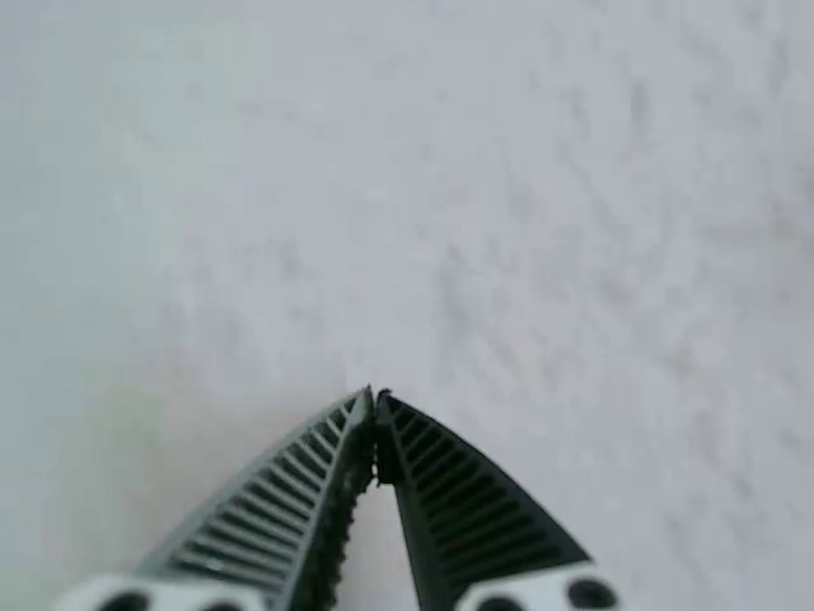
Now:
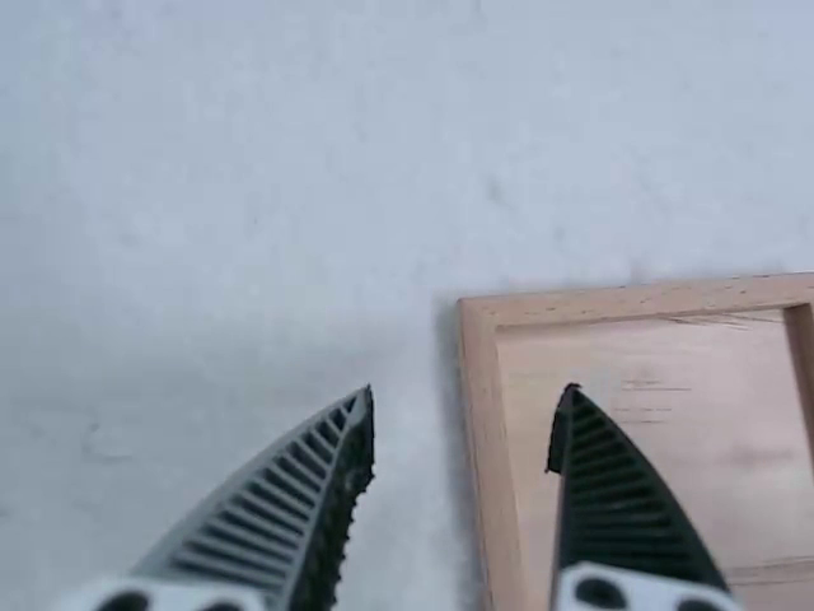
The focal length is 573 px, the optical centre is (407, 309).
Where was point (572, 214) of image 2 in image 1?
out of view
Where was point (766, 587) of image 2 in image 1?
out of view
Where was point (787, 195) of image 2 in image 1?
out of view
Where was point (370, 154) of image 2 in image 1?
out of view
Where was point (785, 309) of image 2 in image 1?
out of view
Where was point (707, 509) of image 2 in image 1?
out of view
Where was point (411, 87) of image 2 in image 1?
out of view
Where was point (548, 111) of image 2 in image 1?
out of view
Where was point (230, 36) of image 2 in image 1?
out of view
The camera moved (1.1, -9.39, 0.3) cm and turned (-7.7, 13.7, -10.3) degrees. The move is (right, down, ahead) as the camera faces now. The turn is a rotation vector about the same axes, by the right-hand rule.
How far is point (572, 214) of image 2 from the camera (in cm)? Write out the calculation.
Match in image 1: out of view, so can't triangulate
Estimated depth: about 18.9 cm
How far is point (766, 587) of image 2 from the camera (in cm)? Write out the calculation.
Match in image 1: out of view, so can't triangulate
Estimated depth: about 16.7 cm
